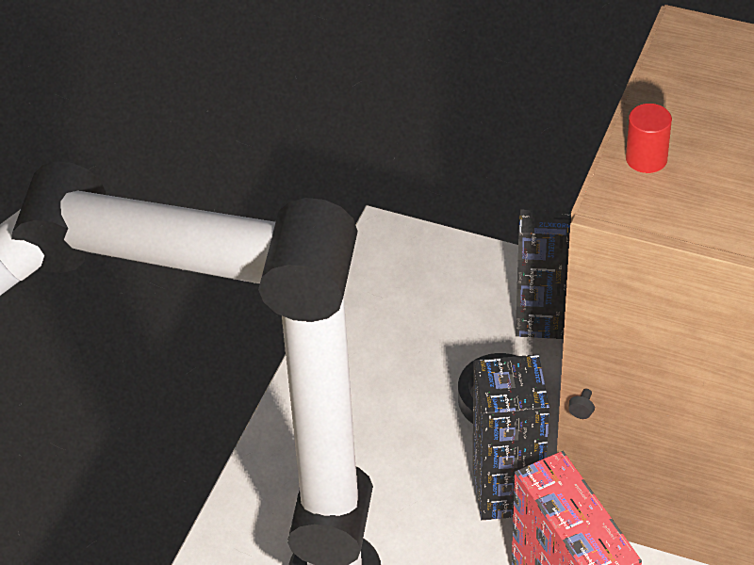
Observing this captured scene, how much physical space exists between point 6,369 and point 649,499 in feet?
5.066

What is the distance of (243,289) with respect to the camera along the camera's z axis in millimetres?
3631

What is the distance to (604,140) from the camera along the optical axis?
209.2cm

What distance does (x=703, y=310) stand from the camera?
6.686 feet

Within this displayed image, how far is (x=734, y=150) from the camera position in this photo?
2.078 m

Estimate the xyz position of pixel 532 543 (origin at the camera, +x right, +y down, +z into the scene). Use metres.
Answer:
(0.165, 0.277, 2.223)

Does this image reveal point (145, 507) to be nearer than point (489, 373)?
No

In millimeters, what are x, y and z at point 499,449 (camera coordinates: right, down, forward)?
(133, 182, 2289)

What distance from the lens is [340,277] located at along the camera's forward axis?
1.901 m

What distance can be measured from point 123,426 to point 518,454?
4.177ft

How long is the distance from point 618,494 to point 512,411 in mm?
164

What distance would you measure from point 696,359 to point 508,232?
1622 millimetres

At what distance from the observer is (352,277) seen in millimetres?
2640

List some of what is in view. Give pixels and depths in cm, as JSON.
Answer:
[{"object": "cylinder", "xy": [648, 137], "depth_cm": 202.4}]

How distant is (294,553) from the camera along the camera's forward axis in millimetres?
2223

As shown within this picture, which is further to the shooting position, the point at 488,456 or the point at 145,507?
the point at 145,507

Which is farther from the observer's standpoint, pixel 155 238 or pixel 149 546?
pixel 149 546

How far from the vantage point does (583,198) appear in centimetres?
204.0
